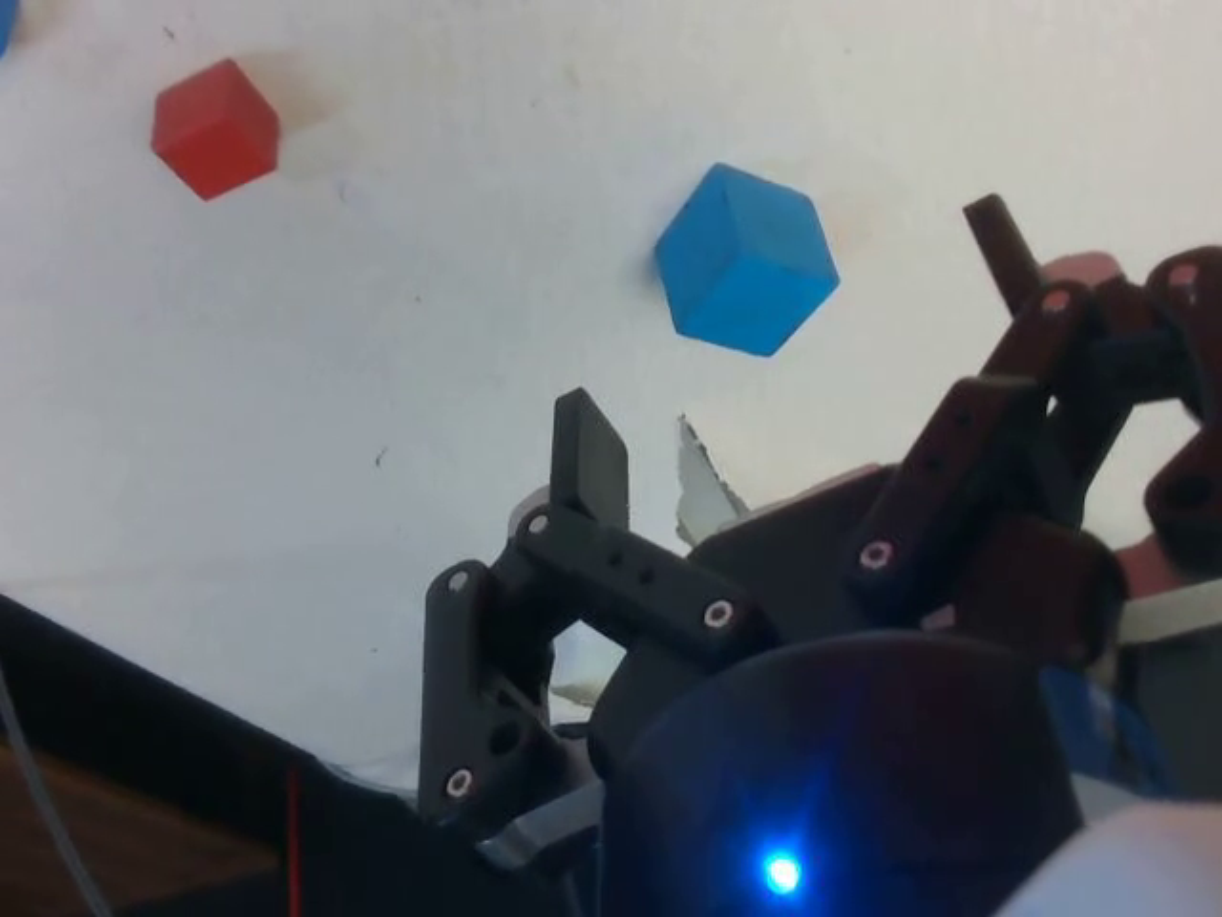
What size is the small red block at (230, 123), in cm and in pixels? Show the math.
Actual size ~ 4.3 cm
Opposite edges: (161, 158), (270, 104)
Apparent size = sqrt((270 - 161)**2 + (158 - 104)**2) = 122 px
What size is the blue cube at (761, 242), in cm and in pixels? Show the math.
Actual size ~ 7.6 cm
Opposite edges: (692, 337), (799, 192)
Apparent size = sqrt((799 - 692)**2 + (337 - 192)**2) = 180 px
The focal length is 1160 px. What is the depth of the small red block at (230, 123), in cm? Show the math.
Depth = focal length * actual size / apparent size = 1160 * 4.3 / 122 = 40.9 cm
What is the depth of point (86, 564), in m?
0.628
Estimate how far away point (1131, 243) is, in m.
0.545
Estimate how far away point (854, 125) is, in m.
0.459
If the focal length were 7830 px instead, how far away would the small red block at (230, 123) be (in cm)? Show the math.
Depth = focal length * actual size / apparent size = 7830 * 4.3 / 122 = 276.0 cm
